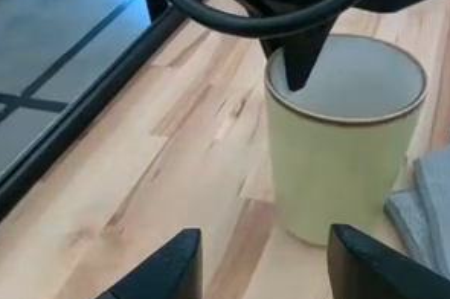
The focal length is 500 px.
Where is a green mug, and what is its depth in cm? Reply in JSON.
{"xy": [342, 121], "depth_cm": 26.3}
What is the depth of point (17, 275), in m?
0.377
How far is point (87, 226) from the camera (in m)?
0.405
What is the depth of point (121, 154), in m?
0.470
